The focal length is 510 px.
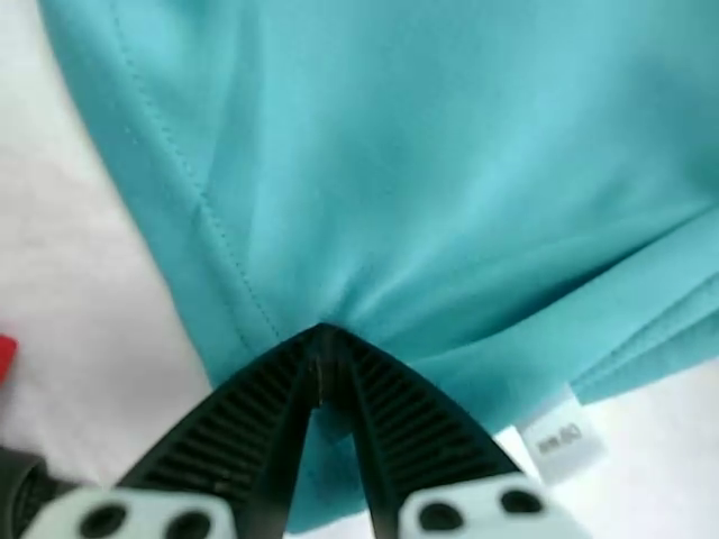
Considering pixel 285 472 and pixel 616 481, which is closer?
pixel 285 472

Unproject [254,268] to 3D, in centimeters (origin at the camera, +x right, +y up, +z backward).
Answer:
(-2.4, 0.0, -11.6)

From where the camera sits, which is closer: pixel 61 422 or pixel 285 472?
pixel 285 472

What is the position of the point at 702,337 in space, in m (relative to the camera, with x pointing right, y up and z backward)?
(0.080, -0.016, -0.118)

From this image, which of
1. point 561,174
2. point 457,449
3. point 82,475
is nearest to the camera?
point 457,449

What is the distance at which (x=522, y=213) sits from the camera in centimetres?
11.3

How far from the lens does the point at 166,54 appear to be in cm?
10.3

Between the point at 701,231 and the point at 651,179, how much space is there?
0.016 metres

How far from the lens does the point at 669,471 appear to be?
0.434ft

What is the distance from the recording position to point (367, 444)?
0.090 metres

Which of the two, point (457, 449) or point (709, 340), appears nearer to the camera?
point (457, 449)

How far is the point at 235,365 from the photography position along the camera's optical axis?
12.4cm

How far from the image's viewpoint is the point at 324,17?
0.101 m

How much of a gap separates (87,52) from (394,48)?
61mm

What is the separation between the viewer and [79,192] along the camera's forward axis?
0.111 m

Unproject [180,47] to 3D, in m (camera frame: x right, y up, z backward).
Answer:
(-0.036, 0.045, -0.102)

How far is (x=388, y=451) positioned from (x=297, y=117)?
0.068 m

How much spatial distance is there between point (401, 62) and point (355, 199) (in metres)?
0.030

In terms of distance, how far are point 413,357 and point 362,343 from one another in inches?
0.68

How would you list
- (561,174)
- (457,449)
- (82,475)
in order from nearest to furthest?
(457,449)
(561,174)
(82,475)

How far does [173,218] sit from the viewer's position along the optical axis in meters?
0.113

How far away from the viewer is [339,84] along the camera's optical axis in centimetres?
10.5

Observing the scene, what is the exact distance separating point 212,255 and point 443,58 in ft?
0.213
